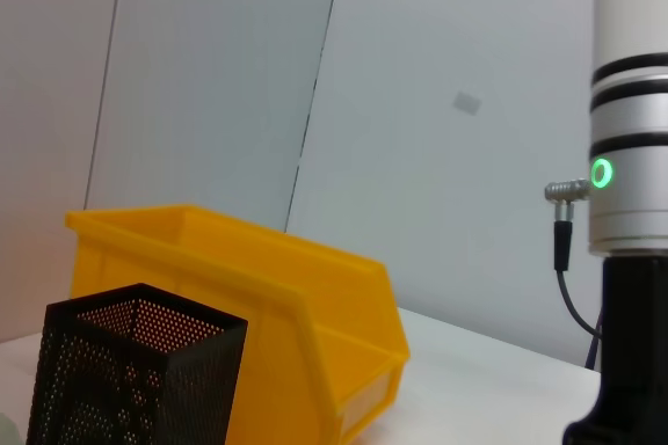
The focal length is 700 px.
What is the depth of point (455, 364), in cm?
70.9
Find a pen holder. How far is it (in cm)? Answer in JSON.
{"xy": [136, 395], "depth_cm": 31.0}
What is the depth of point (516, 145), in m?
0.841
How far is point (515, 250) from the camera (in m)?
0.852
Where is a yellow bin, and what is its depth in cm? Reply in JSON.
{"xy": [263, 326], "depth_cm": 41.6}
